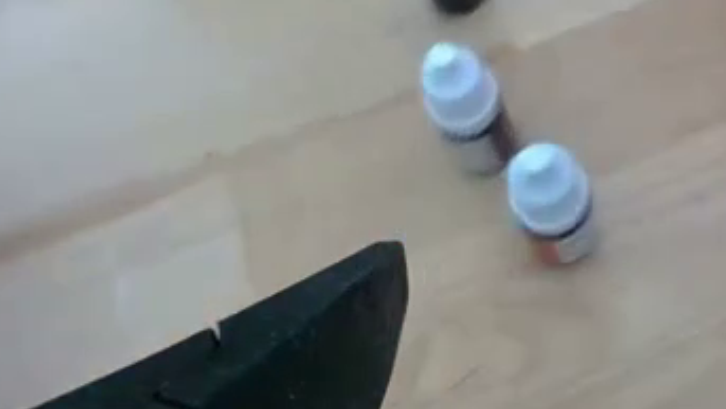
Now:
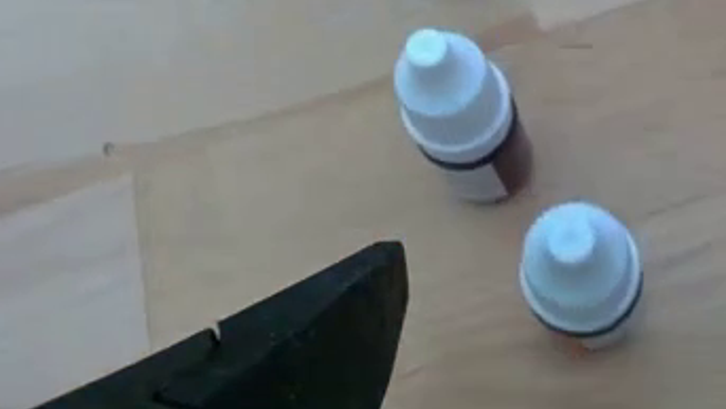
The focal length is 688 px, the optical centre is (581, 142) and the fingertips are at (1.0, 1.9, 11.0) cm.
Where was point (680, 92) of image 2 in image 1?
[620, 83]
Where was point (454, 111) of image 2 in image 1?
[460, 95]
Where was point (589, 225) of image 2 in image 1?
[549, 155]
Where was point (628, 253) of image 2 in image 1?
[576, 175]
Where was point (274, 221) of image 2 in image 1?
[332, 198]
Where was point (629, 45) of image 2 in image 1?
[582, 54]
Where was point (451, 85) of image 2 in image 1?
[458, 77]
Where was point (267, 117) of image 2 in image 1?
[322, 126]
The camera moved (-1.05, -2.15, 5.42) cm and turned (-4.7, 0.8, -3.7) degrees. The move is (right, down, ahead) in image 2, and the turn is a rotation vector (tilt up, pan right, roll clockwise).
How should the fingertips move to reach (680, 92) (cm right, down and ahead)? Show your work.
In image 1: (620, 83)
Lens distortion: small
Without the rotation = (620, 83) rotated by (4.7, -0.8, 3.7) degrees = (616, 28)
Disparity in x = 616 − 680 = -64 px
Pixels from centre = 616 − 581 = 35 px
Depth = (focal length × move right − pixels from centre × move ahead) / disparity = (688 × (-1.05) − 35 × 5.42) / (-64) = (-722.4 − 189.7) / (-64) = -912.1 / (-64) = 14.3 cm
Right of the camera = (x − centre x) × depth / focal length = (680 − 581) × 14.3 / 688 = 2.1 cm
Down from the camera = (y − centre y) × depth / focal length = (92 − 142) × 14.3 / 688 = -1.0 cm
From the fingertips = (right, down, depth) − fingertips = (2.1, -1.0, 14.3) − (1.0, 1.9, 11.0) = (1.1, -2.9, 3.3) cm
Would the fingertips close on that exact spot? no
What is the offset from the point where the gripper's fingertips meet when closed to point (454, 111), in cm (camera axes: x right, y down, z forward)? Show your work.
In image 1: (460, 95)
Lens distortion: small
Without the rotation = (460, 95) rotated by (4.7, -0.8, 3.7) degrees = (454, 30)
Disparity in y = 30 − 111 = -81 px
Pixels from centre = 30 − 142 = -112 px
Depth = (focal length × move down − pixels from centre × move ahead) / disparity = (688 × (-2.15) − (-112) × 5.42) / (-81) = (-1479.2 − (-607.04)) / (-81) = -872.16 / (-81) = 10.8 cm
Right of the camera = (x − centre x) × depth / focal length = (454 − 581) × 10.8 / 688 = -2.0 cm
Down from the camera = (y − centre y) × depth / focal length = (111 − 142) × 10.8 / 688 = -0.5 cm
From the fingertips = (right, down, depth) − fingertips = (-2.0, -0.5, 10.8) − (1.0, 1.9, 11.0) = (-3.0, -2.4, -0.2) cm
Would the fingertips close on that exact spot? no
